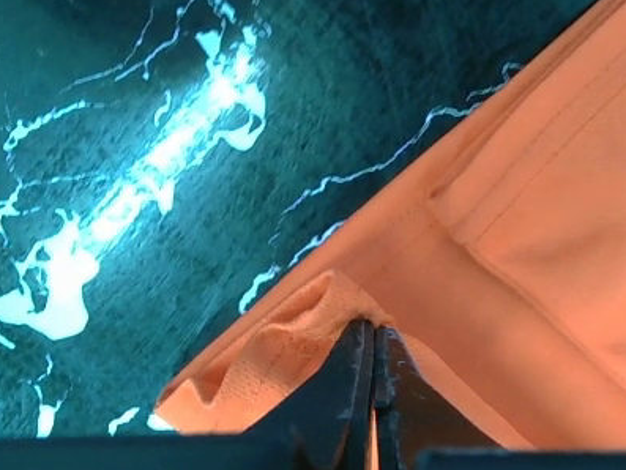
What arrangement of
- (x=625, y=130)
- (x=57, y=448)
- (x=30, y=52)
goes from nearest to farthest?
(x=57, y=448) < (x=625, y=130) < (x=30, y=52)

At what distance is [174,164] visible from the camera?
17.6 centimetres

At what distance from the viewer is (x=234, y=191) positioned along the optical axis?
0.17m

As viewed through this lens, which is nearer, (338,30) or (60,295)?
(338,30)

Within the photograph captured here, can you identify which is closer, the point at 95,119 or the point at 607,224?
the point at 607,224

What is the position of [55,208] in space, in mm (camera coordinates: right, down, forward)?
(-72, -7, 183)

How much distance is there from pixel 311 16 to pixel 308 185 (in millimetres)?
44

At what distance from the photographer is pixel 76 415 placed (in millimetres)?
199

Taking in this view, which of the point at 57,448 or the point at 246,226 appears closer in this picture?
the point at 57,448

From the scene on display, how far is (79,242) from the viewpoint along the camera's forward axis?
0.18m

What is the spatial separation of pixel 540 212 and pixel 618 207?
0.02m

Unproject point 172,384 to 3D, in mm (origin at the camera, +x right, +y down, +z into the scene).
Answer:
(-42, 46, 191)

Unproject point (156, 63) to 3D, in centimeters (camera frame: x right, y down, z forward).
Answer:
(-4.1, -4.5, 17.0)

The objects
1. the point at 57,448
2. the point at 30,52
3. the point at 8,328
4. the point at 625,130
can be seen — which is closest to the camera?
the point at 57,448

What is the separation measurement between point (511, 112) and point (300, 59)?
0.187 ft

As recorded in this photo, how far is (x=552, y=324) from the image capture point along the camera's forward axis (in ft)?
0.53

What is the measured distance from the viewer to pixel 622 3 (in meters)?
0.15

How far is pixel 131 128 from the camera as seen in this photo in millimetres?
175

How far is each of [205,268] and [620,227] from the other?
0.12 m

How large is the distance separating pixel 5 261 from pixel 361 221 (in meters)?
0.10

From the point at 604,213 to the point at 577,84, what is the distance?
0.03 metres

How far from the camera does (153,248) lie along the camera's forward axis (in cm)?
18.2

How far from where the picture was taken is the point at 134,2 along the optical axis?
0.17 meters
